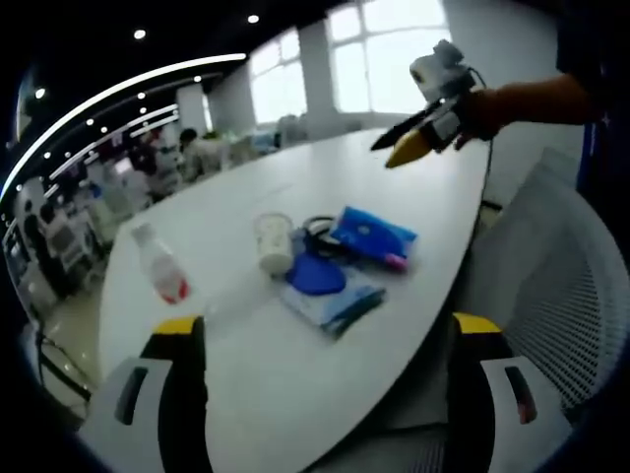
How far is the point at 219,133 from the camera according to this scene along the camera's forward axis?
9.961 ft

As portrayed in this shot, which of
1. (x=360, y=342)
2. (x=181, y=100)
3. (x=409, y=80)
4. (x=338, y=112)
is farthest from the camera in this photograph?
(x=181, y=100)

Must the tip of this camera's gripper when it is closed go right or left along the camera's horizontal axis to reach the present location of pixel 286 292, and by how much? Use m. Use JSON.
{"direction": "left", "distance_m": 0.053}

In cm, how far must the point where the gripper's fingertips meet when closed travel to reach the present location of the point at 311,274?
20.3

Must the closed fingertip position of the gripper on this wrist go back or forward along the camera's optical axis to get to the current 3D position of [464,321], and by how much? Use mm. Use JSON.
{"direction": "back", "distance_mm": 44}

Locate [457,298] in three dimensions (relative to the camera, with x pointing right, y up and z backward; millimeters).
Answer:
(205, -101, -263)

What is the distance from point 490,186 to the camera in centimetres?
168.6

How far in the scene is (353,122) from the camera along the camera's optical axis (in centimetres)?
267.0

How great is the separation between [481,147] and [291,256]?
176.6 cm

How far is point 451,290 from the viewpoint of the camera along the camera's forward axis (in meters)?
0.28

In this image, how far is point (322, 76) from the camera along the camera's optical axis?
2476mm

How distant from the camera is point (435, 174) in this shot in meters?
0.69

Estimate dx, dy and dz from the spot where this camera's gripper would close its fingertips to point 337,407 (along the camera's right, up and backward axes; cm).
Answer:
(1.7, -13.4, -3.9)

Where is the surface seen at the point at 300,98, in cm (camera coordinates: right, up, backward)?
(-39.5, 230.2, -305.0)

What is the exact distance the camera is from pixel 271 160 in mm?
1126

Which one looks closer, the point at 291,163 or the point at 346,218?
the point at 346,218

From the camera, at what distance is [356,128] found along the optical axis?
8.807ft

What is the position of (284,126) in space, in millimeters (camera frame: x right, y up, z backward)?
(-476, 1297, -2311)

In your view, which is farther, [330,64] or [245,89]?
[245,89]

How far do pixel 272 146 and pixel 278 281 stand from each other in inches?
110.72

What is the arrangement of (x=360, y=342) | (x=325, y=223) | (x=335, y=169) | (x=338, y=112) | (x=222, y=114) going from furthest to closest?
(x=222, y=114) > (x=338, y=112) > (x=335, y=169) > (x=325, y=223) > (x=360, y=342)

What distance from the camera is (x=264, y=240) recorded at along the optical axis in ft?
1.04

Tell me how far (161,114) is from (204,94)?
1467 mm

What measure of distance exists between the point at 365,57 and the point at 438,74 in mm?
2816

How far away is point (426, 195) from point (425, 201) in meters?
0.04

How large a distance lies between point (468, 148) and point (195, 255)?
168.4 centimetres

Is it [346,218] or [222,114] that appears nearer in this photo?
[346,218]
